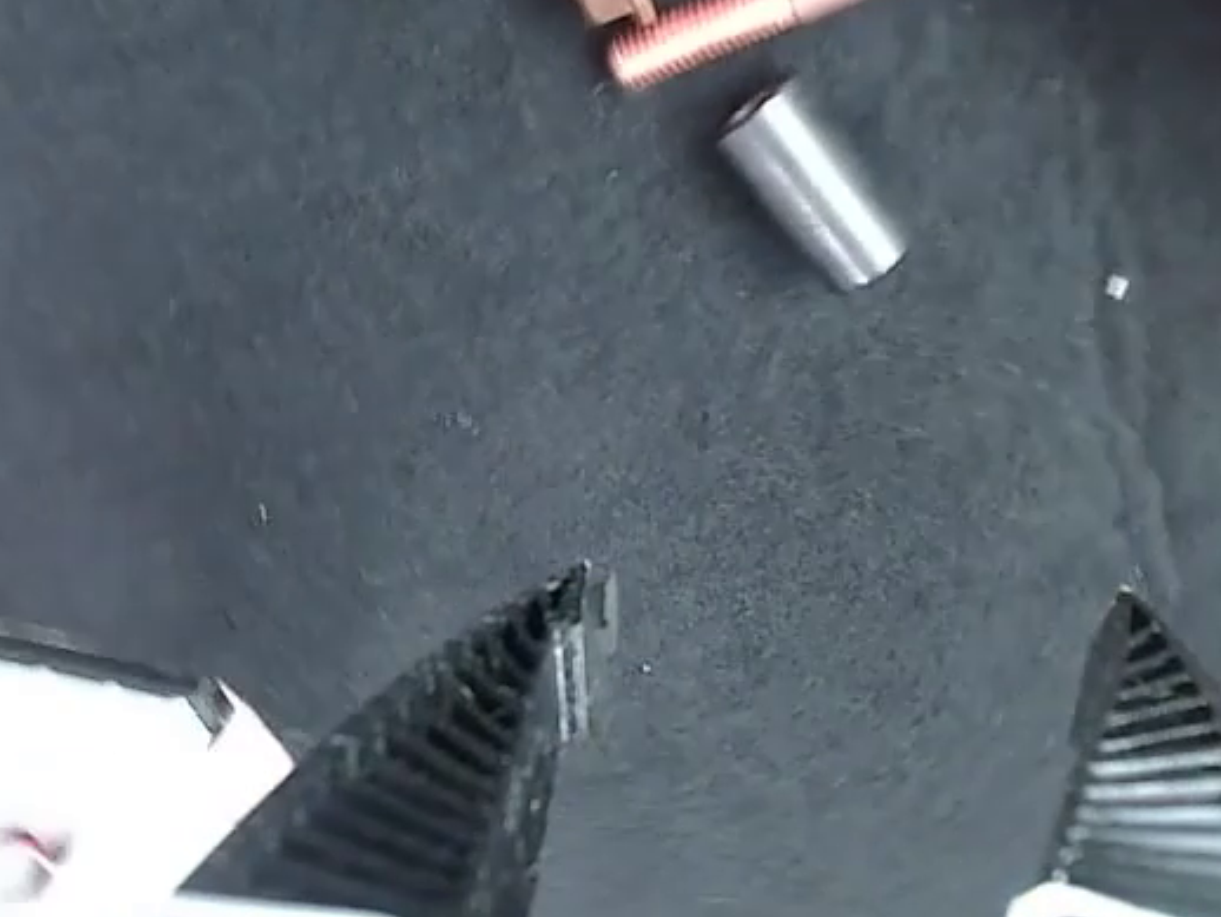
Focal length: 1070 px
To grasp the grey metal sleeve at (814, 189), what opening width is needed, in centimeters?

1.7 centimeters

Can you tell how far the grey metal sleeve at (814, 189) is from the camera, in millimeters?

193 millimeters

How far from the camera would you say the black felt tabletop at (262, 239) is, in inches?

7.9 inches

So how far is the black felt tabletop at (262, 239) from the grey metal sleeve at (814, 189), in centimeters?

10.3 centimeters

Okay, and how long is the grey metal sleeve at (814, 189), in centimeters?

4.1 centimeters

